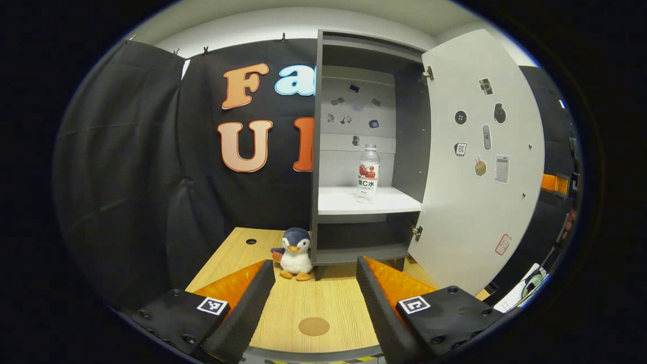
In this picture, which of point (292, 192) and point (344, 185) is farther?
point (292, 192)

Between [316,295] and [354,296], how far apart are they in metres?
0.134

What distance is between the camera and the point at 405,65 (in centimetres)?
48.6

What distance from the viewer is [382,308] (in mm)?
71

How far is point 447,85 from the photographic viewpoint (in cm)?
34.1

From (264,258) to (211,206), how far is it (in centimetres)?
53.0

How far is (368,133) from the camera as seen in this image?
743 millimetres

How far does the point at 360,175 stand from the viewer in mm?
554

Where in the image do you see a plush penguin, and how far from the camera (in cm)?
(295, 254), 59.7 cm

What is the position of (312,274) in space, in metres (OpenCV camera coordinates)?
(-0.043, 0.423, 0.631)

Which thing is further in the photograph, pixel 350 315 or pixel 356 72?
pixel 356 72

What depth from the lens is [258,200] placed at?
0.969 m

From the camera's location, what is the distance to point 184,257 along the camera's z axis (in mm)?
758

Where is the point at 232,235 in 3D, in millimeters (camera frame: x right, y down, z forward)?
(-515, 349, 882)

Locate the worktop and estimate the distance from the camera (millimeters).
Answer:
[293,306], 446 millimeters

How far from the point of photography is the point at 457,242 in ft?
1.110

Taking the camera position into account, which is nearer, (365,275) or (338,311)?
(365,275)

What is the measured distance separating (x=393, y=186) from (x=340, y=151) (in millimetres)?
302

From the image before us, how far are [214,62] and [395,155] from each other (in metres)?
1.280
